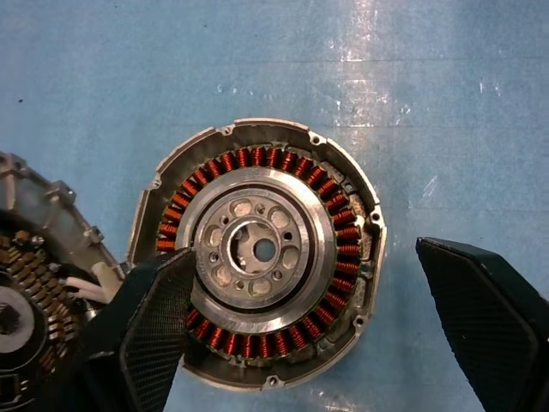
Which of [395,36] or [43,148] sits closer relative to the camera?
[395,36]

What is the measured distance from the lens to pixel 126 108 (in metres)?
0.170

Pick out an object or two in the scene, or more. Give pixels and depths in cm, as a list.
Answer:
- motor housing [258, 267]: 12.4 cm
- lid [29, 292]: 9.2 cm

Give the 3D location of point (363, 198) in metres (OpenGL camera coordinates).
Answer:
(0.030, 0.003, -0.117)

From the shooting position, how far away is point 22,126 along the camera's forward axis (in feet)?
0.594

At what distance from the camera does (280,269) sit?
120 mm

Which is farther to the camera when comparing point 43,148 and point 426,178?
point 43,148

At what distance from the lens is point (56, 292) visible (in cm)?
9.5

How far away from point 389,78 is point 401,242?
0.236 ft

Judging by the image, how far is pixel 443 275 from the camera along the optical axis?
88 mm

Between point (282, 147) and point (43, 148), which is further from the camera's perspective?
point (43, 148)

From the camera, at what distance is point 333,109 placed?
152 mm

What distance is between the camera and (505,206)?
0.134 metres

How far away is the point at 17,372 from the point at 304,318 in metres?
0.084

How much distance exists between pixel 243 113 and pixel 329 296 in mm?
93

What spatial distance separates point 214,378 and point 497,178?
0.435 ft

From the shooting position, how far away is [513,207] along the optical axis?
0.134 meters

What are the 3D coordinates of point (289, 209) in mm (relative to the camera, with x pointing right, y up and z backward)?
(5, -1, -120)
